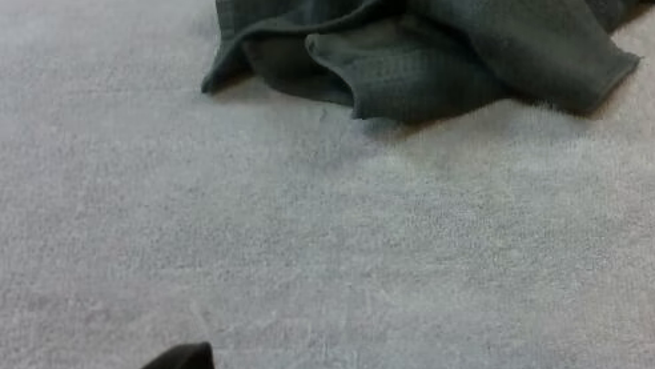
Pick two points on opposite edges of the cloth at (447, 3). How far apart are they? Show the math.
True span ≈ 29.2 cm
Opposite edges: (217, 3), (638, 3)
Span in the image = 638 − 217 = 421 px
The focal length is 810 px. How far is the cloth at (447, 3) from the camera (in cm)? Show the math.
Distance from the camera = focal length × true span / span in the image = 810 × 29.2 / 421 = 56.2 cm
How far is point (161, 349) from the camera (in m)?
0.402
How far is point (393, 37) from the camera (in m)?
0.519
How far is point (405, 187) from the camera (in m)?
0.461
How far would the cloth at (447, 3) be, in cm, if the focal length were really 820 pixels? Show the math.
Distance from the camera = focal length × true span / span in the image = 820 × 29.2 / 421 = 56.9 cm
